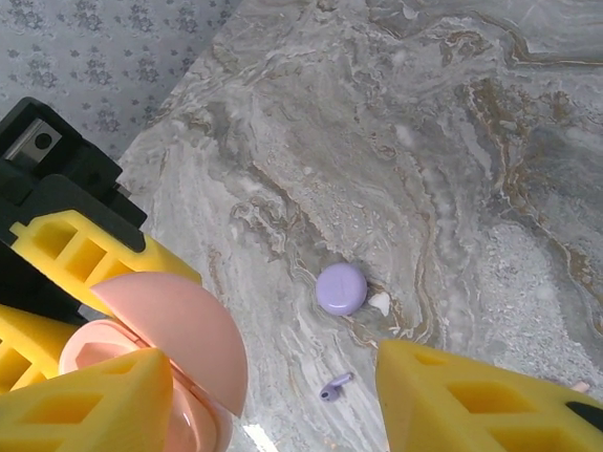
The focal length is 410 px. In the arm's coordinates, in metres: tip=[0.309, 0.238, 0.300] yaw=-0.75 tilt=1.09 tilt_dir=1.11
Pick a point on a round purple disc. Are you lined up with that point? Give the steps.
Round purple disc: at (341, 288)
Going straight down, the gripper lands at: (458, 428)
Offset right in the picture ≈ -0.072 m
Offset up in the picture ≈ 0.116 m
Picture right, in the arm's axes = (cos(yaw), sin(yaw)) = (cos(-0.75), sin(-0.75)) = (0.732, -0.682)
Picture up, in the arm's axes = (-sin(yaw), cos(yaw)) = (0.682, 0.732)
Move = offset right × picture right + offset up × picture up = -0.072 × (0.732, -0.682) + 0.116 × (0.682, 0.732) = (0.026, 0.134) m
Goal = tip + move = (0.309, 0.238) + (0.026, 0.134) = (0.335, 0.372) m
Length of the move = √(0.026² + 0.134²) = 0.136 m
Lined up (within 0.02 m)? 0.136 ≥ 0.02, so no
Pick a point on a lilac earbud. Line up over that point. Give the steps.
Lilac earbud: at (334, 386)
Going straight down, the gripper lands at: (458, 428)
Offset right in the picture ≈ -0.094 m
Offset up in the picture ≈ 0.037 m
Picture right, in the arm's axes = (cos(yaw), sin(yaw)) = (cos(-0.75), sin(-0.75)) = (0.732, -0.682)
Picture up, in the arm's axes = (-sin(yaw), cos(yaw)) = (0.682, 0.732)
Move = offset right × picture right + offset up × picture up = -0.094 × (0.732, -0.682) + 0.037 × (0.682, 0.732) = (-0.044, 0.091) m
Goal = tip + move = (0.309, 0.238) + (-0.044, 0.091) = (0.265, 0.329) m
Length of the move = √((-0.044)² + 0.091²) = 0.101 m
Lined up to begin with (within 0.02 m)? 0.101 ≥ 0.02, so no
